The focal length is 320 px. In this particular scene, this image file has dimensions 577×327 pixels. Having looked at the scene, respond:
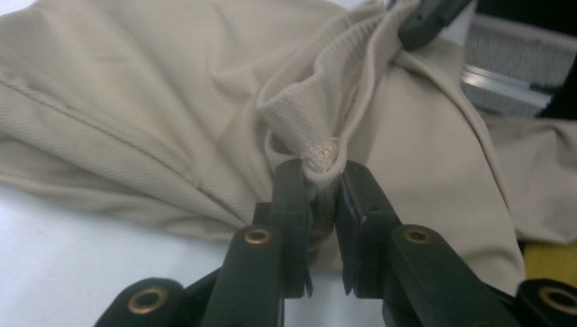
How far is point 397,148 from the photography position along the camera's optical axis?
0.441ft

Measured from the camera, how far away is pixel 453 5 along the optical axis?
155 mm

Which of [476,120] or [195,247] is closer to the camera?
[195,247]

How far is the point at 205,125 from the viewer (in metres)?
0.136

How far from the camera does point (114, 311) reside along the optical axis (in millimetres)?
54

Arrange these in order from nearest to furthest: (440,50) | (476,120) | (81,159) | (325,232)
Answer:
(325,232) → (81,159) → (476,120) → (440,50)

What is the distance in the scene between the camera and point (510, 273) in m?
0.111

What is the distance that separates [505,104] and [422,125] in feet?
3.939

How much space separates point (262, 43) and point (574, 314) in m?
0.165

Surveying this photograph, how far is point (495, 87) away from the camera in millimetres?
1151

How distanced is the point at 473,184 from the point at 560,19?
59.21 inches

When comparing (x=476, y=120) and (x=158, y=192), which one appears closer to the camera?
(x=158, y=192)

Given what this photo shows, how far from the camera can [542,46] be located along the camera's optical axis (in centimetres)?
128.4

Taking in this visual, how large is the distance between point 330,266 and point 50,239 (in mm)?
114

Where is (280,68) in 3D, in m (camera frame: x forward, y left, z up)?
(0.144, 0.004, 0.043)

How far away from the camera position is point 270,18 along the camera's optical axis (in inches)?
7.41

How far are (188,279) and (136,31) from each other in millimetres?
135

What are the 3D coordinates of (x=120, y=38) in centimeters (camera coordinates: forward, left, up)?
(16.6, 8.8, 6.5)

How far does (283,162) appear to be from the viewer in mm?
108

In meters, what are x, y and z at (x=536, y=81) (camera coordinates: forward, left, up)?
(1.172, -0.922, 0.304)

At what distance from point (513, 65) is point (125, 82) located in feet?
4.812

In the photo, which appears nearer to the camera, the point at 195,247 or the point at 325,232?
the point at 325,232

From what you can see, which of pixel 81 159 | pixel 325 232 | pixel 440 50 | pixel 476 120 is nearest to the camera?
pixel 325 232
